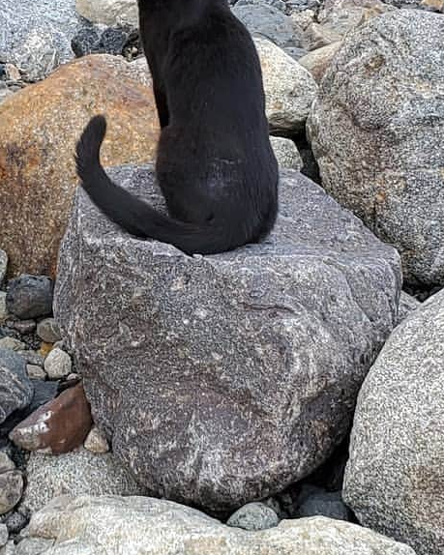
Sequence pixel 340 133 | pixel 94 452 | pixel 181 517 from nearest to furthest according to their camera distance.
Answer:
pixel 181 517, pixel 94 452, pixel 340 133

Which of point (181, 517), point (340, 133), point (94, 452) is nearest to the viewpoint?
point (181, 517)

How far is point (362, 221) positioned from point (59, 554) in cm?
193

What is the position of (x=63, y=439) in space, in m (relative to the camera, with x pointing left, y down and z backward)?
(0.48, 0.49, -4.22)

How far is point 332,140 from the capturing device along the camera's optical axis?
5.01m

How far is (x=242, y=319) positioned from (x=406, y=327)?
455mm

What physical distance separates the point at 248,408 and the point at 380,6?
134 inches

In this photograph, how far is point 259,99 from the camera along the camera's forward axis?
4.33 meters

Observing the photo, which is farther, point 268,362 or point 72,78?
point 72,78

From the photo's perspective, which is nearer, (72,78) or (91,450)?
(91,450)

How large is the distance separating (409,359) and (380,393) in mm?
120

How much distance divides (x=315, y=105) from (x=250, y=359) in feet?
5.17

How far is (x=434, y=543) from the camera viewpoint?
364 centimetres

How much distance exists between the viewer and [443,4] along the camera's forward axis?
6.65 metres

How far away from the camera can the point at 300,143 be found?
18.2 feet

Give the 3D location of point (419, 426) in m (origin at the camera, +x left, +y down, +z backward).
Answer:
(-0.50, 0.38, -3.61)

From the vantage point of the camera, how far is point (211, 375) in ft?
12.7

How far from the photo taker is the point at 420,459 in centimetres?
360

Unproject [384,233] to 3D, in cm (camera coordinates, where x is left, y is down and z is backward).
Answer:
(-57, -16, -493)

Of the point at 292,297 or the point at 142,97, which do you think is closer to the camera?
the point at 292,297

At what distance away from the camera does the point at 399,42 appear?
16.0 ft

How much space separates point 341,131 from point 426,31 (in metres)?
0.46

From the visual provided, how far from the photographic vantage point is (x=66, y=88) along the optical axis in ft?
16.5
